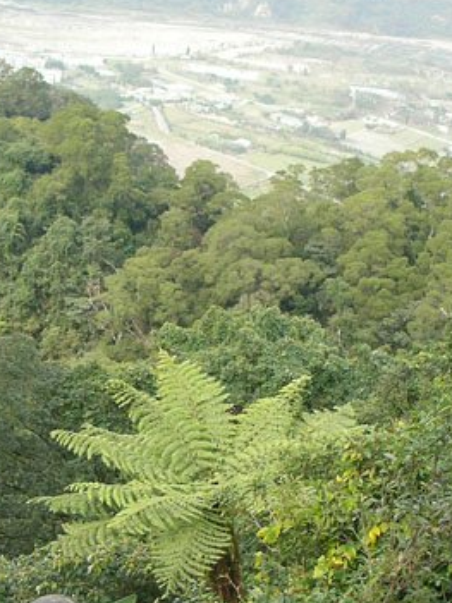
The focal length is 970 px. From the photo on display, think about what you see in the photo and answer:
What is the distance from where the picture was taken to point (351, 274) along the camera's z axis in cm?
1612

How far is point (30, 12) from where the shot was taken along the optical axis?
5210cm

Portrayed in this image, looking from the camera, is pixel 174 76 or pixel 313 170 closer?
pixel 313 170

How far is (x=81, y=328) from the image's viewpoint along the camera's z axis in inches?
642

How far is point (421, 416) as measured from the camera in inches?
160

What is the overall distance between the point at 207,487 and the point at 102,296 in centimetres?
1153

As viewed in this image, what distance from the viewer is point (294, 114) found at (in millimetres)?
39105

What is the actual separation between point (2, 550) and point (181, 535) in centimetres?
276

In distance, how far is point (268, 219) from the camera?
700 inches

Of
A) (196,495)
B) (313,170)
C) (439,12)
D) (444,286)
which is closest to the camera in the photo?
(196,495)

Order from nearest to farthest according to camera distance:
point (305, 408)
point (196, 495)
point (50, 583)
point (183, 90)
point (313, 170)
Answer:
point (50, 583) < point (196, 495) < point (305, 408) < point (313, 170) < point (183, 90)

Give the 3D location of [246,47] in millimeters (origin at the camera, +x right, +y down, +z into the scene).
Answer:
(1105, -13704, 52250)

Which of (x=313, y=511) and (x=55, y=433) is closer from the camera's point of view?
(x=313, y=511)

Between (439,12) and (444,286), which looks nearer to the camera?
(444,286)

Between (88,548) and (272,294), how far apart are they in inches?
465

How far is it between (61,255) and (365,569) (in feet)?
48.4

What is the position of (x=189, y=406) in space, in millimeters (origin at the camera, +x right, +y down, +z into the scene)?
(-210, 609, 5604)

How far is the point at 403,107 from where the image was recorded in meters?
40.6

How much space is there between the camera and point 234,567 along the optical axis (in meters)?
4.69

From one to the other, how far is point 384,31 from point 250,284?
4386cm

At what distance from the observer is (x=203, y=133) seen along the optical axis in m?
35.9

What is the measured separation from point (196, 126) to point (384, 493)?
34486mm

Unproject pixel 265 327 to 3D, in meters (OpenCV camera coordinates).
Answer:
(0.41, 0.27, 10.08)
